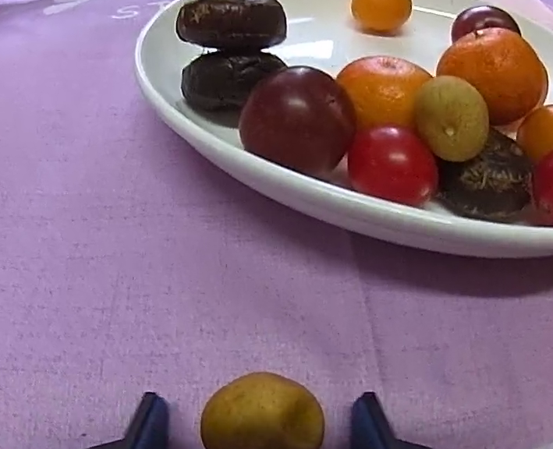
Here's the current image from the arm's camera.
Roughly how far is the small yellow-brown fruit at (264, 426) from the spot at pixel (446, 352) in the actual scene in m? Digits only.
0.066

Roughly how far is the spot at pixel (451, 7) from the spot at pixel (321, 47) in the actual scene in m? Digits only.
0.110

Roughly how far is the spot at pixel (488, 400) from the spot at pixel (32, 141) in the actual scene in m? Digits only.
0.209

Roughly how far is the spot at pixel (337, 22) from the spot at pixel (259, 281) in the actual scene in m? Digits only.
0.201

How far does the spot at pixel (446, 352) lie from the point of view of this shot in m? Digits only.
0.134

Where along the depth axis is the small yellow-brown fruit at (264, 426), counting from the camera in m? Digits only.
0.097

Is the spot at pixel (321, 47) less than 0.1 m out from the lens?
No

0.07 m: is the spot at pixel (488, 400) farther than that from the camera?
Yes

